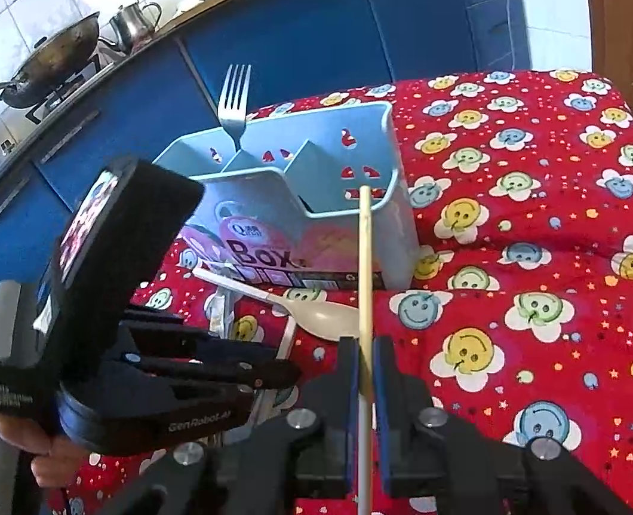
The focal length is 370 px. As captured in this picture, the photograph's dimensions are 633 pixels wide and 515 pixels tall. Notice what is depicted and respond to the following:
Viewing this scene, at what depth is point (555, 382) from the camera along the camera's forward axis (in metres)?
0.15

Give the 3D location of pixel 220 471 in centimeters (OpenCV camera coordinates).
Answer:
(-2.1, 4.4, 6.5)

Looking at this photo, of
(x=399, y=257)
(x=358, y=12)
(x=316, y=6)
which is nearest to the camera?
(x=399, y=257)

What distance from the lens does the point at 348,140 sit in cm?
23.3

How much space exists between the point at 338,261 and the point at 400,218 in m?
0.05

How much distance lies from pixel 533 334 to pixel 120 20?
120.0cm

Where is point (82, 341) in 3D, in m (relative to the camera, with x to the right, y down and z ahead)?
(-0.083, 0.029, 0.107)

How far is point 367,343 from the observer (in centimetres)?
11.7

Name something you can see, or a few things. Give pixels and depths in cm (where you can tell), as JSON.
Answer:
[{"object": "wooden chopstick", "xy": [364, 270], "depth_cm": 13.4}, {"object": "blue chopstick box", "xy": [301, 193]}, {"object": "fork", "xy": [234, 103], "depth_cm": 24.8}]

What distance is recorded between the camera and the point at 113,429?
0.10 meters

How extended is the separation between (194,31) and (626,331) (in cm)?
80.3

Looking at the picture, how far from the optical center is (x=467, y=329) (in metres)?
0.20

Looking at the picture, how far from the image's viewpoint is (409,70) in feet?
3.05

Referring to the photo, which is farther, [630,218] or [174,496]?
[630,218]

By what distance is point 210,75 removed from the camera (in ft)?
2.23

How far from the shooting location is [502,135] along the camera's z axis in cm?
29.8

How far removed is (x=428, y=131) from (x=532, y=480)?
0.35 meters

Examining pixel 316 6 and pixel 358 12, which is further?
pixel 358 12
